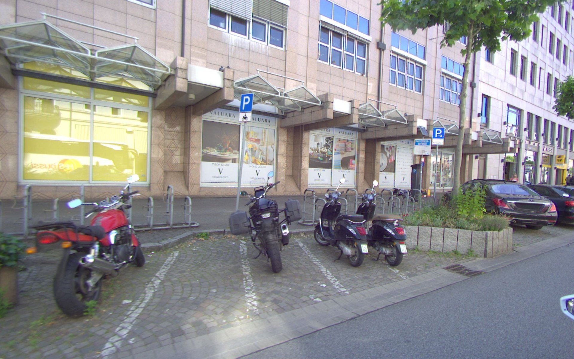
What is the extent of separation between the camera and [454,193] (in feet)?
22.9

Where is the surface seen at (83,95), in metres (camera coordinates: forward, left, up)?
(10.09, 7.04, 2.83)

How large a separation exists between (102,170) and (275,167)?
6804mm

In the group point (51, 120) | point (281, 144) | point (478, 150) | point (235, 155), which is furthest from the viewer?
point (478, 150)

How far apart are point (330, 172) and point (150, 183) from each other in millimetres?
8913

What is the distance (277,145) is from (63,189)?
8109mm

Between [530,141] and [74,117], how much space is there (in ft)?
130

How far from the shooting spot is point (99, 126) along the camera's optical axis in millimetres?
10406

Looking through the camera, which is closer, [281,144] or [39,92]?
[39,92]

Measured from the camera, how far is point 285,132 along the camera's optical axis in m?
14.6

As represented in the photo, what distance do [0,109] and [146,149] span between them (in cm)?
394

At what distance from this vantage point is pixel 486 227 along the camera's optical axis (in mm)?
6302

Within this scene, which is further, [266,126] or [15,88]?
[266,126]

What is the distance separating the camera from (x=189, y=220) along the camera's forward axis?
702 cm

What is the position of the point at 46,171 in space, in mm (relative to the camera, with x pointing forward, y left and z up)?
(9651, 7957, 314)

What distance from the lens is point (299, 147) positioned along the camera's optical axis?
14471mm

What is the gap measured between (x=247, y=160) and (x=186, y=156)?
263cm

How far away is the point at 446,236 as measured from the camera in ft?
20.4

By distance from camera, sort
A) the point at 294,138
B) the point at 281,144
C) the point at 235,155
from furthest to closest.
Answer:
the point at 294,138 → the point at 281,144 → the point at 235,155

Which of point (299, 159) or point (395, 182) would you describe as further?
point (395, 182)

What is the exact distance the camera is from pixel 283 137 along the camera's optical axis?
13764 millimetres

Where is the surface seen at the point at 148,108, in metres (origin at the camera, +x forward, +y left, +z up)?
(10.67, 5.10, 2.54)

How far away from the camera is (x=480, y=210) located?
7828 millimetres
